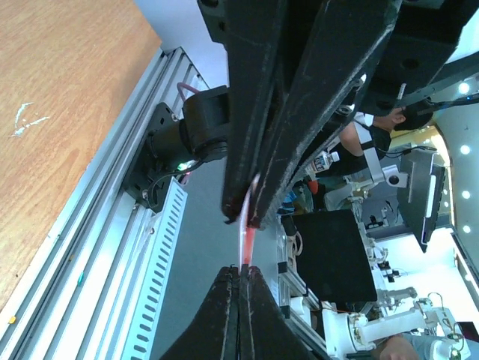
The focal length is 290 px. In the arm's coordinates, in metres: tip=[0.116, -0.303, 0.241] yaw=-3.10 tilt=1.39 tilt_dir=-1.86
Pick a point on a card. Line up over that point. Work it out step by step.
Card: at (245, 244)
Where the gripper would land: left of the image
Gap right in the image ~ 0.006 m
Gap up in the image ~ 0.017 m
Image right, in the arm's axes = (cos(yaw), sin(yaw)) = (cos(-3.10), sin(-3.10)) = (-0.999, -0.042)
Image up, in the arm's axes = (-sin(yaw), cos(yaw)) = (0.042, -0.999)
Move = gap right * image right + gap up * image up = 0.006 * (-0.999, -0.042) + 0.017 * (0.042, -0.999) = (-0.005, -0.017) m
New position = tip + move = (0.116, -0.303) + (-0.005, -0.017) = (0.111, -0.320) m
Length of the move = sqrt((-0.005)**2 + (-0.017)**2) = 0.018 m
Lined up before moving (within 0.02 m)? 0.018 < 0.02, so yes
